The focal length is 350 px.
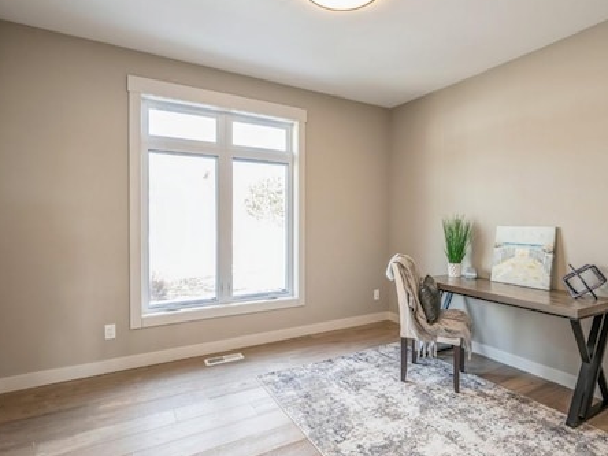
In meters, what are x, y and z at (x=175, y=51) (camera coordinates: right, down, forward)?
(-1.05, -1.48, 3.07)

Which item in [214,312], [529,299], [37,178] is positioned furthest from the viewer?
[214,312]

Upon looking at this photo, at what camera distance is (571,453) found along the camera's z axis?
5.90ft

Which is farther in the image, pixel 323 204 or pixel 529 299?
pixel 323 204

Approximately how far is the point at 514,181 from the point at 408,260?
1.21 metres

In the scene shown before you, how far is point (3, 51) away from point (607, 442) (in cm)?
468

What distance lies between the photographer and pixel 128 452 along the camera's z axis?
2.02m

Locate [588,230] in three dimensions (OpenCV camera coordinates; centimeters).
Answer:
(210, 2, 243)

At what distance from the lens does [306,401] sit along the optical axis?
2.47 meters

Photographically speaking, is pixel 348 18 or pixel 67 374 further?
pixel 67 374

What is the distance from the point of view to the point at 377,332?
3951 mm

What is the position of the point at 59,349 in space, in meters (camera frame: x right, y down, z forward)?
(-1.86, 0.94, 2.90)

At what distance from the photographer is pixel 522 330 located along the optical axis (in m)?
2.87

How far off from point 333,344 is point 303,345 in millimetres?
306

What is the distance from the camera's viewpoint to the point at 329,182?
4035mm

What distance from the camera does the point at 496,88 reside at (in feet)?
10.1

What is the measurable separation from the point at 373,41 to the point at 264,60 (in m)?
0.98

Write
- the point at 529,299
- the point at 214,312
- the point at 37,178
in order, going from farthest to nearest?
the point at 214,312 > the point at 37,178 > the point at 529,299

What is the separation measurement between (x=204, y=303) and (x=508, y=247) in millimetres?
2834

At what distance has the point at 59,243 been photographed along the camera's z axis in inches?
114

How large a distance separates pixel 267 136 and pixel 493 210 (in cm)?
236

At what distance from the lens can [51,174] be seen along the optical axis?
9.37ft
